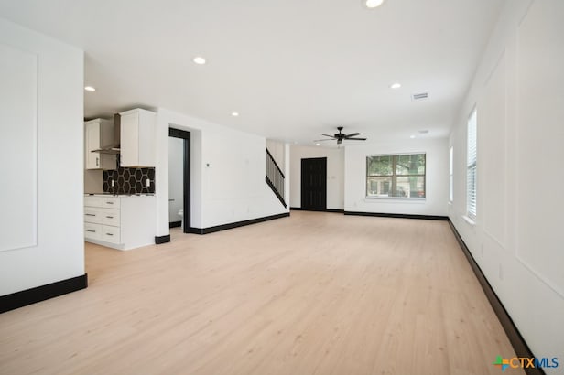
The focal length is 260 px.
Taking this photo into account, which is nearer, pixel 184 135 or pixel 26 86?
pixel 26 86

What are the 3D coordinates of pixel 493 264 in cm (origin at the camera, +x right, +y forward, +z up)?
(203, 256, -74)

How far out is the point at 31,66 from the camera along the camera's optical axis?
2513 millimetres

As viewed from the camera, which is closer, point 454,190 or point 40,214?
point 40,214

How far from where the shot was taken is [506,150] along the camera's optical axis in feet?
6.70

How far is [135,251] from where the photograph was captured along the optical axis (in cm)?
441

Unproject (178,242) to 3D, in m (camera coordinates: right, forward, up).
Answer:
(-2.05, 5.14, -1.09)

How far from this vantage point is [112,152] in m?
5.43

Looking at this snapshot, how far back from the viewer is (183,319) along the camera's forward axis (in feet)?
7.21

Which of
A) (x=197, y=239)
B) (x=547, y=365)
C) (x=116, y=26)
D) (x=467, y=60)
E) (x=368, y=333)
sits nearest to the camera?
(x=547, y=365)

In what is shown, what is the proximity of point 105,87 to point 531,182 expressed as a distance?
4990 millimetres

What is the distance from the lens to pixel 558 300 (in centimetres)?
126

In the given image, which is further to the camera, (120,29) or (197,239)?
(197,239)

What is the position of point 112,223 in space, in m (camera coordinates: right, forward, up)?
(-3.03, 4.64, -0.64)

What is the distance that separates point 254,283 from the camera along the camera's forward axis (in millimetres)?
3039

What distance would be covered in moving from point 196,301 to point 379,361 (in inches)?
66.6

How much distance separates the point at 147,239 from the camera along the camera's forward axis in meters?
4.88

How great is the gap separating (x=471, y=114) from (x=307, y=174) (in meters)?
7.84

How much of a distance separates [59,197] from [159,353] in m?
2.02

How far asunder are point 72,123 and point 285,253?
10.9ft

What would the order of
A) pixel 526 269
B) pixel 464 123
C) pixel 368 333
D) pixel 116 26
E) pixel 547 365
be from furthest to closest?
pixel 464 123
pixel 116 26
pixel 368 333
pixel 526 269
pixel 547 365

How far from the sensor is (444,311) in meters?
2.40

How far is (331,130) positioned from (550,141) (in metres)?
5.91
